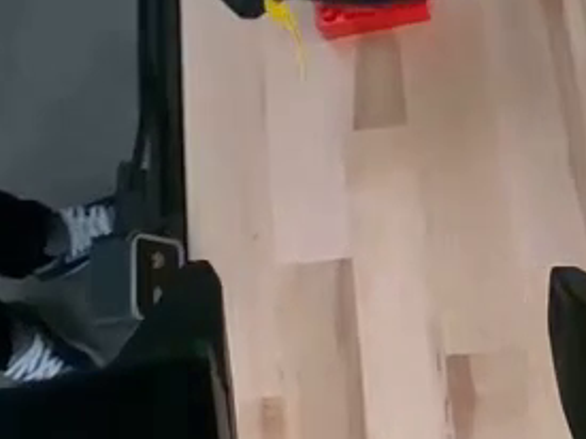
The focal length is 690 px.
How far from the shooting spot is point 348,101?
392mm

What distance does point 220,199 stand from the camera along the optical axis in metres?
0.41

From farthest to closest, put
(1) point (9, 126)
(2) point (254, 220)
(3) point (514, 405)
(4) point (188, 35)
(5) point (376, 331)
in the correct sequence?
(1) point (9, 126) > (4) point (188, 35) > (2) point (254, 220) > (5) point (376, 331) > (3) point (514, 405)

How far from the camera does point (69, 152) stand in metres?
1.48

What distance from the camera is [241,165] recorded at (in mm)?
408

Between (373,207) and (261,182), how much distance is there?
0.224ft

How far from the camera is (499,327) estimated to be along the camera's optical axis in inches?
13.59

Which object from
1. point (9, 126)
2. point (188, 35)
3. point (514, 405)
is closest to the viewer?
point (514, 405)

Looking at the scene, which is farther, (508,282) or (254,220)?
(254,220)

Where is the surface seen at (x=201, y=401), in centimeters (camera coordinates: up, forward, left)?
(-1.4, 5.6, 0.7)

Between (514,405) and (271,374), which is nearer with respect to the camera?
(514,405)

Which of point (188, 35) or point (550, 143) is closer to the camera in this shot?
point (550, 143)

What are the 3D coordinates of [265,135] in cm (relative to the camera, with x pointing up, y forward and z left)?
(4.9, 40.6, 1.5)

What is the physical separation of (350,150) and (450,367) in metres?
0.13

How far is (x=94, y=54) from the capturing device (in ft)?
4.93

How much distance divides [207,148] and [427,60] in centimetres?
13.8

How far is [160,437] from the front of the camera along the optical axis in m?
0.06

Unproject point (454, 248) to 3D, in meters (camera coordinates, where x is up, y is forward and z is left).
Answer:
(-0.015, 0.359, -0.086)

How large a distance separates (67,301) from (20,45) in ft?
1.90

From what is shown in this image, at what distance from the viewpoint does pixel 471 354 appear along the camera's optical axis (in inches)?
13.69

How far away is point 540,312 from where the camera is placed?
339mm

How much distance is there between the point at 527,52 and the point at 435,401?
0.633ft

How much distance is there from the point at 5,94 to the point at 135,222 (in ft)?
4.33
